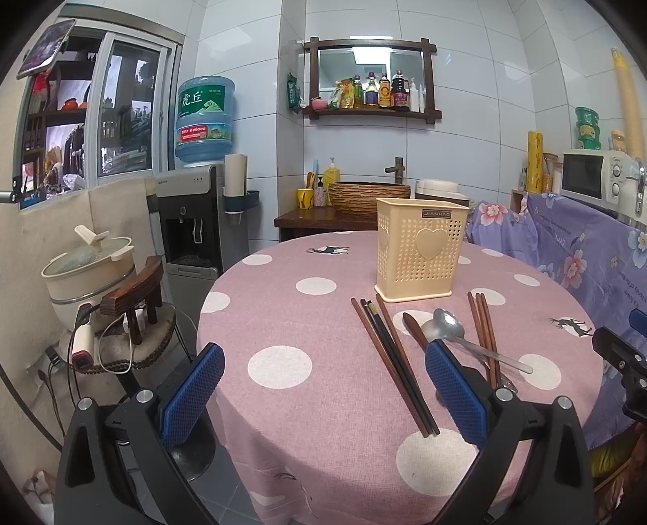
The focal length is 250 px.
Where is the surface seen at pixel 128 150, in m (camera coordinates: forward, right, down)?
(0.774, -0.857, -0.506)

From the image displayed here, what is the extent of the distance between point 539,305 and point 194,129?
1.21m

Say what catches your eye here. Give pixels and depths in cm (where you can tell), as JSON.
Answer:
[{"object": "cream perforated utensil holder", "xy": [420, 254], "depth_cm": 36.1}, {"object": "basin counter", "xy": [364, 198], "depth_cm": 99.5}, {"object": "wooden-handled spoon", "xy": [414, 328], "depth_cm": 29.9}, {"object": "wooden stool", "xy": [137, 289], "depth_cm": 39.1}, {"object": "round pink dotted table", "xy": [303, 324], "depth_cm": 33.1}, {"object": "water dispenser", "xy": [193, 227]}]

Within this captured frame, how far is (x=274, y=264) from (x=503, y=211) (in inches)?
36.49

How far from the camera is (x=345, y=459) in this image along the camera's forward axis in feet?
0.49

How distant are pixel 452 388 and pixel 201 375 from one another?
97 millimetres

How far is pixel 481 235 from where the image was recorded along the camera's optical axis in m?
0.86

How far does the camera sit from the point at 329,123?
4.257ft

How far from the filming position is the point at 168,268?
100.4 centimetres

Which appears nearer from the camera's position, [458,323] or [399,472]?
[399,472]

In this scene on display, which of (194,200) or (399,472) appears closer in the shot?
(399,472)

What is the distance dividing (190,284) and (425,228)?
1.00m

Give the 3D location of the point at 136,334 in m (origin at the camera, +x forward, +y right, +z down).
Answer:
(0.407, -0.398, 0.149)

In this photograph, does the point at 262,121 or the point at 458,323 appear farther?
the point at 262,121

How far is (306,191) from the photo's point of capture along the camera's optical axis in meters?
1.28

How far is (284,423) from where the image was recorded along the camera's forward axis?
184 mm

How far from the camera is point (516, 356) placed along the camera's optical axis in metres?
0.23

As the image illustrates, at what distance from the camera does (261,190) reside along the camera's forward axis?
1099 mm
